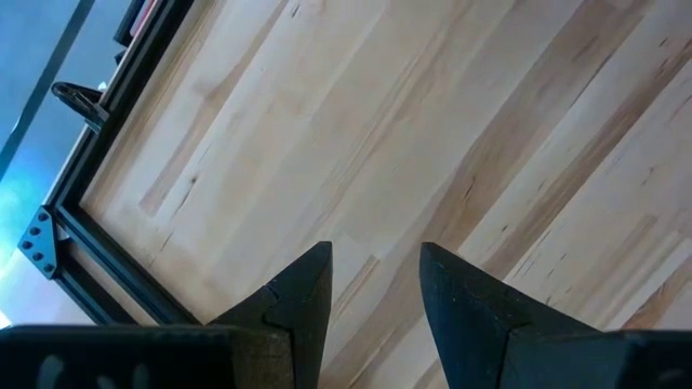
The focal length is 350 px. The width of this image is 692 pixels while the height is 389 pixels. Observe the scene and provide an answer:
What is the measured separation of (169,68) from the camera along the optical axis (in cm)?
37.3

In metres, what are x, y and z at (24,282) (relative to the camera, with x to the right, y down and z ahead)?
(-0.389, 0.102, 0.416)

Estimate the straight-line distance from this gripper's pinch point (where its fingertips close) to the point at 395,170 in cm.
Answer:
21.2

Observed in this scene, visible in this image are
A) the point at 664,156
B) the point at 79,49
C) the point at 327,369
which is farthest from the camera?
the point at 79,49

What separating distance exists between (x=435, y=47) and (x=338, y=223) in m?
0.179

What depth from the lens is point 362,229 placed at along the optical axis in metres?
0.322

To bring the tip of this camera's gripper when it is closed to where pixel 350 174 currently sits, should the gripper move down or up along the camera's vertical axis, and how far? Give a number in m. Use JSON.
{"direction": "up", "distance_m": 0.040}

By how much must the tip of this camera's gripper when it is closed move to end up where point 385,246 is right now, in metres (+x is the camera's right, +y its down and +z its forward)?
(0.023, 0.025, 0.207)

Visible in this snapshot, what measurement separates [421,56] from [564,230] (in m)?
0.189

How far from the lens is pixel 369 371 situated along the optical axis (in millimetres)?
321

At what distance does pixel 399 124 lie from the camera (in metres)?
0.313

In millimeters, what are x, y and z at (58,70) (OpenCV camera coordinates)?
(-1270, -557, 1519)

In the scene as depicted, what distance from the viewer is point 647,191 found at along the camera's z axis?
0.266 meters

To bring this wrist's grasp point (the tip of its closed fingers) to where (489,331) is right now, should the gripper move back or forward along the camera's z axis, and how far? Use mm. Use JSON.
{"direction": "back", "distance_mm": 44}

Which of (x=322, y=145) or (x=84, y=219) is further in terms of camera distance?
(x=84, y=219)

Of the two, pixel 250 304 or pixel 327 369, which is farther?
pixel 327 369

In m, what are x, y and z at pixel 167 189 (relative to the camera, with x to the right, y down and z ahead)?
(-0.195, -0.009, 0.375)

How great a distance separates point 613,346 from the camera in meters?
0.040

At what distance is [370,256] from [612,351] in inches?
11.13

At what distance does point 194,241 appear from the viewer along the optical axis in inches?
14.46

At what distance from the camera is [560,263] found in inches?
11.06

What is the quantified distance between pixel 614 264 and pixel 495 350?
0.277 meters

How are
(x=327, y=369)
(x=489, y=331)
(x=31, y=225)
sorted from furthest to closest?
(x=31, y=225) → (x=327, y=369) → (x=489, y=331)

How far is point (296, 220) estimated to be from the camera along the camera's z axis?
1.109 ft

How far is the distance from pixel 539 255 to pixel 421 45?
20.5 cm

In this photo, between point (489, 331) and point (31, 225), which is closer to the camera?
point (489, 331)

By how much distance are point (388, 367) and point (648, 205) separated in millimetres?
249
